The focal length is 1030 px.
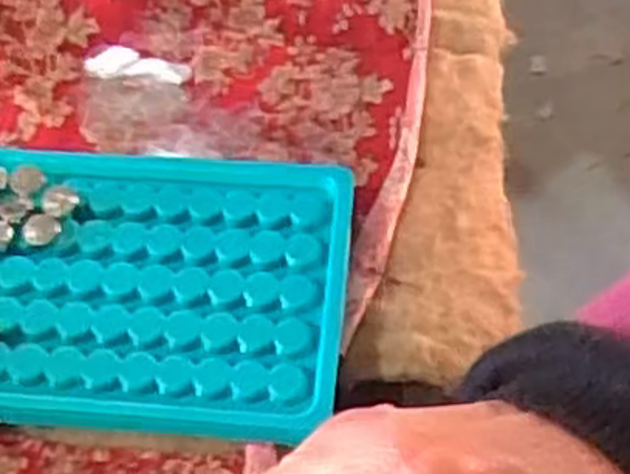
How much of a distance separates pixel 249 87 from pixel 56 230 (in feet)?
0.329

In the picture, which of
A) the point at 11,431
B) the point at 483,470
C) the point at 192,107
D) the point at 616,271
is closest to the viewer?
the point at 483,470

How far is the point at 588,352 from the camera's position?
0.803 feet

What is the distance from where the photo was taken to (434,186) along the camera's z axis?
0.376 meters

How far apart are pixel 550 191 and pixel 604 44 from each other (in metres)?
0.268

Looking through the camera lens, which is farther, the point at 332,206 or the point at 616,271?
the point at 616,271

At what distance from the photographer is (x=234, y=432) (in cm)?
32.1

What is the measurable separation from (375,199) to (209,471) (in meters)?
0.114

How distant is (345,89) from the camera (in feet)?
1.319

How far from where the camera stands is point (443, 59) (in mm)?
407

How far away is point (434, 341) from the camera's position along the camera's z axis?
13.23 inches

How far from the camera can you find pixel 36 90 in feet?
1.338

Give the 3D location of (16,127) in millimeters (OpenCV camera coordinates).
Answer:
(-112, -41, 397)

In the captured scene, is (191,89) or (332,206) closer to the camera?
(332,206)

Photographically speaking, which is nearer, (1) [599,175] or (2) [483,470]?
(2) [483,470]

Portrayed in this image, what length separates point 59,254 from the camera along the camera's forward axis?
0.345 metres

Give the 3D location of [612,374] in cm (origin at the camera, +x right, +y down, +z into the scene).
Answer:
(7.0, 3.2, 24.0)

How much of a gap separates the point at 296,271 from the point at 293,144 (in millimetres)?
69

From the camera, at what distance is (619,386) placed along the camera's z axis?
23.7 centimetres

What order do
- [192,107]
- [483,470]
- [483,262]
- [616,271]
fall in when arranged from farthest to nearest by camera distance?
[616,271]
[192,107]
[483,262]
[483,470]

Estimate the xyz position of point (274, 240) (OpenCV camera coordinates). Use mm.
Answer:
(-13, 1, 344)

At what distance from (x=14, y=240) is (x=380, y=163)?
0.431 feet

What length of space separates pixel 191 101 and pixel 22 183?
0.252 ft
